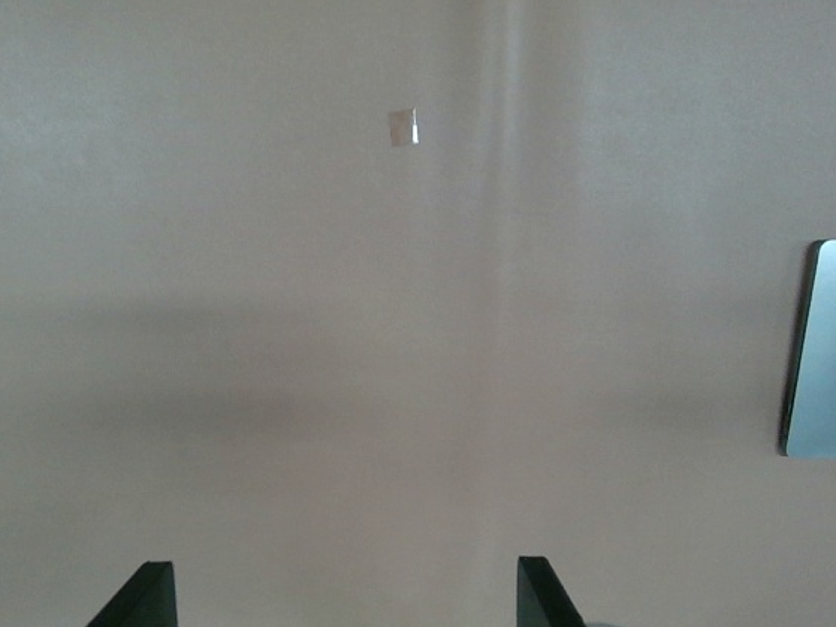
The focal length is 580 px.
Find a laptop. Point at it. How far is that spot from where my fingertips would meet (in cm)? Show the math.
Where the fingertips would meet: at (349, 569), depth ≈ 16.4 cm
Laptop: at (823, 349), depth ≈ 53.8 cm
Forward = object depth - fingertip depth = 53.8 - 16.4 = 37.4 cm
Right of the fingertips ≈ 42.0 cm
Down from the fingertips ≈ -6.3 cm
Total distance = sqrt(forward^2 + right^2 + down^2) = sqrt(37.4^2 + 42.0^2 + (-6.3)^2) = 56.6 cm
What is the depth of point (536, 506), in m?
0.590
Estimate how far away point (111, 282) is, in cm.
54.7
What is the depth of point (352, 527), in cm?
60.2
